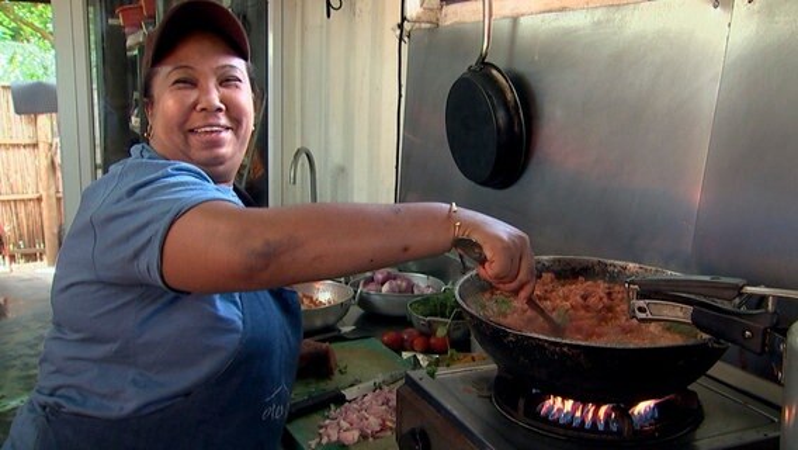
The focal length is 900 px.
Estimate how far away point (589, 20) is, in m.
2.028
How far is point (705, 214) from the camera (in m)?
1.747
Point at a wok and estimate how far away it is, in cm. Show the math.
Location: (587, 357)
Opposite edges: (464, 312), (708, 369)
Span in the image = sqrt((708 - 464)^2 + (369 - 312)^2) = 251 px
Physical span ≈ 38.6 cm
Distance from the camera = focal length * physical span / span in the image = 900 * 38.6 / 251 = 138.4 cm
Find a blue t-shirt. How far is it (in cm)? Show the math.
Location: (134, 300)
Opposite edges: (120, 415), (153, 151)
Span in the image = sqrt((153 - 120)^2 + (415 - 151)^2) = 266 px
Physical span ≈ 43.8 cm
Distance from the camera = focal length * physical span / span in the image = 900 * 43.8 / 266 = 148.2 cm
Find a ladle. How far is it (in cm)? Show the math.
Location: (481, 259)
Opposite edges: (455, 238), (564, 333)
Span in the image = sqrt((564 - 455)^2 + (333 - 238)^2) = 145 px
Physical span ≈ 22.0 cm
Distance from the camera = focal length * physical span / span in the image = 900 * 22.0 / 145 = 136.6 cm
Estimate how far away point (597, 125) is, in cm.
201.8
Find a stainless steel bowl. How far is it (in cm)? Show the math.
Location: (391, 300)
Opposite edges: (357, 300), (444, 284)
Span in the image = sqrt((444 - 357)^2 + (300 - 284)^2) = 88 px
Physical span ≈ 24.9 cm
Distance from the camera = focal length * physical span / span in the image = 900 * 24.9 / 88 = 254.7 cm
